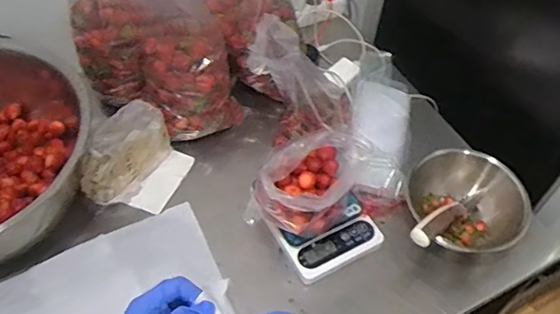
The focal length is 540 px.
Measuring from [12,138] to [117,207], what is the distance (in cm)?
20.0

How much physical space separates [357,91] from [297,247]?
0.30 metres

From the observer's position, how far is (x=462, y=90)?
1.07 m

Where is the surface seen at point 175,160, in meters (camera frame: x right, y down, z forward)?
(-0.163, 0.005, 0.845)

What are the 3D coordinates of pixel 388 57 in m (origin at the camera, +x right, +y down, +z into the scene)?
(0.187, -0.173, 0.938)

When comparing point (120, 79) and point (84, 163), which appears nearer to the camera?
point (84, 163)

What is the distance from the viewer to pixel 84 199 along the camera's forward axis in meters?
0.76

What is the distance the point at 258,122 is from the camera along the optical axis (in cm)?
92.8

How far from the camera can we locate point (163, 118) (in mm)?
809

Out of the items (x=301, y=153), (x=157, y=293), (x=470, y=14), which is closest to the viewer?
(x=157, y=293)

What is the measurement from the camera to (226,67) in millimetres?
821

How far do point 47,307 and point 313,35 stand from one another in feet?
2.11

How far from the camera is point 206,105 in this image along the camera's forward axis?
0.82m

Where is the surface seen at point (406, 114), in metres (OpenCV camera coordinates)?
(0.208, -0.071, 0.893)

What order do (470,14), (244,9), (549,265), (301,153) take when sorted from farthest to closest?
(549,265)
(470,14)
(244,9)
(301,153)

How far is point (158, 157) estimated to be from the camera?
0.84 meters

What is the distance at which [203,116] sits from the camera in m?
0.83

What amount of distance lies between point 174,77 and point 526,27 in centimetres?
64.3

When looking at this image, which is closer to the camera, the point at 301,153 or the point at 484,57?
the point at 301,153

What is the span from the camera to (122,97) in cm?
86.2

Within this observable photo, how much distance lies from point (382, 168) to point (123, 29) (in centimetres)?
42.7

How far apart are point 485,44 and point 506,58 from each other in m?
0.05
